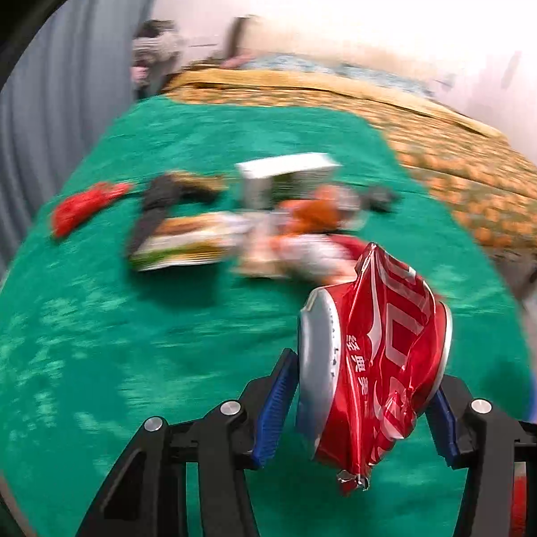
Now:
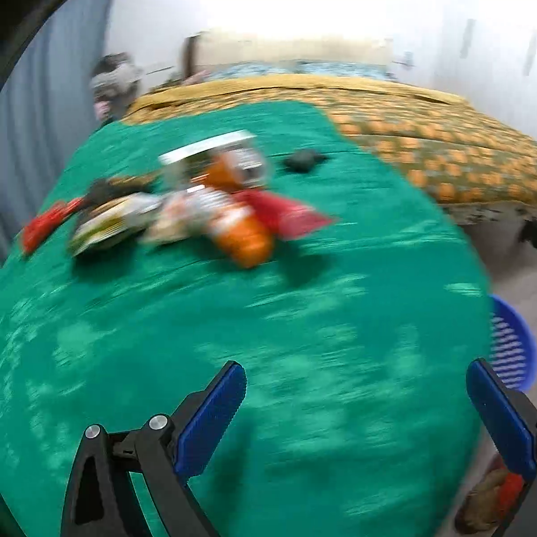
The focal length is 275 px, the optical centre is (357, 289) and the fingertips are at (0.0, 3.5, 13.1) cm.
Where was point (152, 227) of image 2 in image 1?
[243, 257]
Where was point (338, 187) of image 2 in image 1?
[416, 238]
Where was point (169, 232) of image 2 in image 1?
[268, 270]
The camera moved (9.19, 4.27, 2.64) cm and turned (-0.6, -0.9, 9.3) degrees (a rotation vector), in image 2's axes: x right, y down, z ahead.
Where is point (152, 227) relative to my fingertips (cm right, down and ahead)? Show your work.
Match in image 1: (243, 257)
Lens distortion: too large to triangulate
Depth ≈ 19.2 cm
Right of the camera ≈ -18.5 cm
Down from the camera ≈ -5.7 cm
From the fingertips = (right, down, depth) - fingertips = (-18.5, -5.7, 19.2) - (0.0, 3.5, 13.1) = (-18.5, -9.2, 6.1) cm
Between the fingers? no
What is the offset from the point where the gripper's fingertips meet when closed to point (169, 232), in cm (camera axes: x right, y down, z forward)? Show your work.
Match in image 1: (268, 270)
Lens distortion: too large to triangulate
Depth ≈ 19.7 cm
Right of the camera ≈ -16.5 cm
Down from the camera ≈ -5.0 cm
From the fingertips = (right, down, depth) - fingertips = (-16.5, -5.0, 19.7) - (0.0, 3.5, 13.1) = (-16.5, -8.5, 6.6) cm
Between the fingers? no
